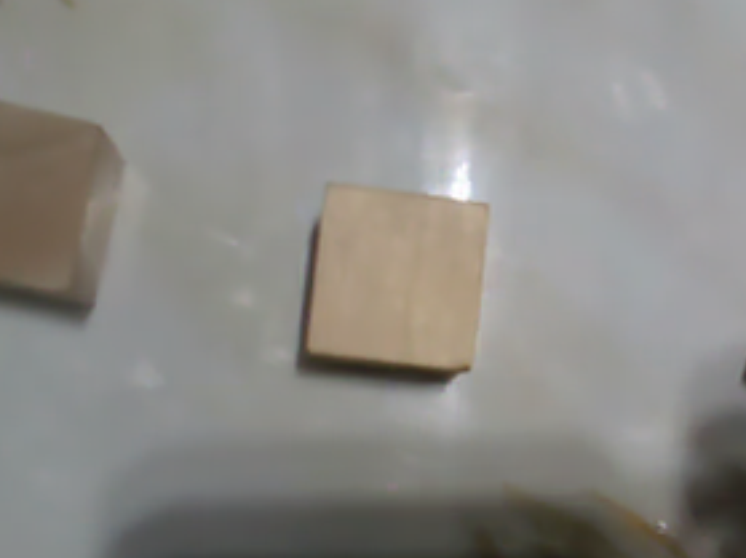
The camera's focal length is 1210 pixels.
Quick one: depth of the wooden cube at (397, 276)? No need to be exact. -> around 8 in
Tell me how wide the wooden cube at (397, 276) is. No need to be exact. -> around 1 in
